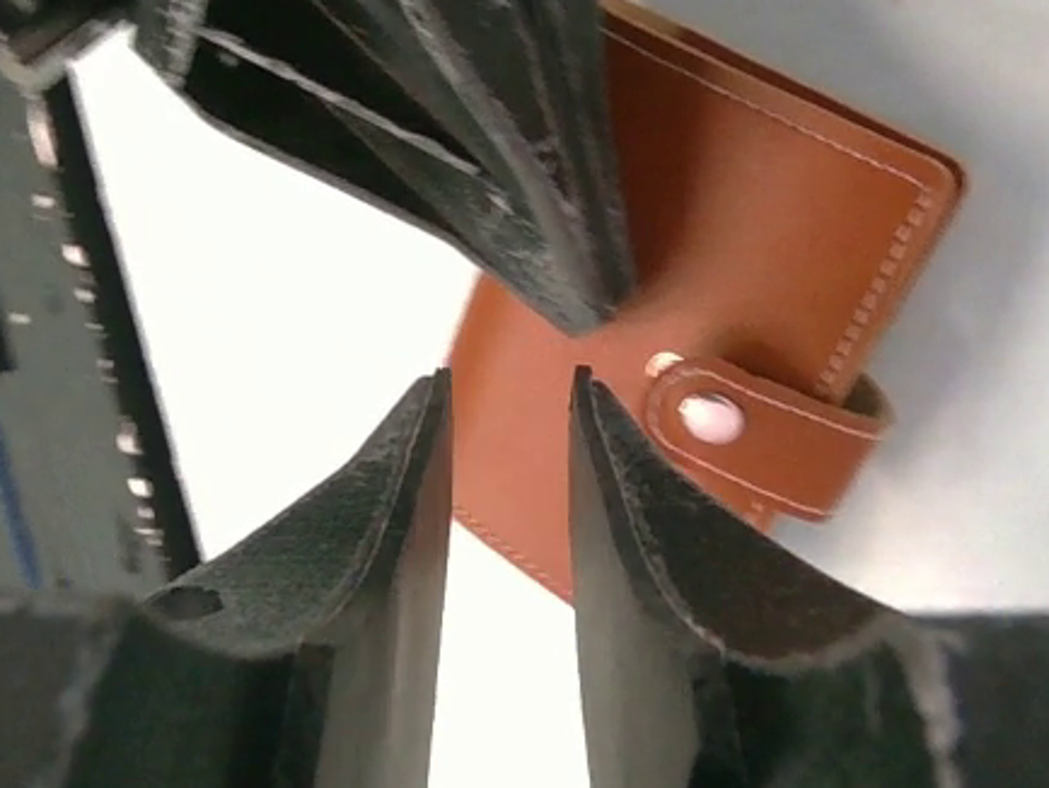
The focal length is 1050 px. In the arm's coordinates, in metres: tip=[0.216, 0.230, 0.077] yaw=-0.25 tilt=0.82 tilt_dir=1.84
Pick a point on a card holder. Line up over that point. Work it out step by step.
Card holder: pixel (791, 201)
Where the gripper would land: (667, 304)
Offset right in the image ≈ 0.030 m
Offset up in the image ≈ 0.025 m
Image right, in the arm's axes = (cos(yaw), sin(yaw)) = (cos(-0.25), sin(-0.25)) = (0.969, -0.247)
Image up, in the arm's axes = (-sin(yaw), cos(yaw)) = (0.247, 0.969)
Move = offset right * image right + offset up * image up = 0.030 * (0.969, -0.247) + 0.025 * (0.247, 0.969) = (0.035, 0.017) m
Goal = tip + move = (0.216, 0.230) + (0.035, 0.017) = (0.251, 0.247) m
Length of the move = sqrt(0.035^2 + 0.017^2) = 0.039 m
Lined up before moving (within 0.02 m)? 0.039 >= 0.02, so no
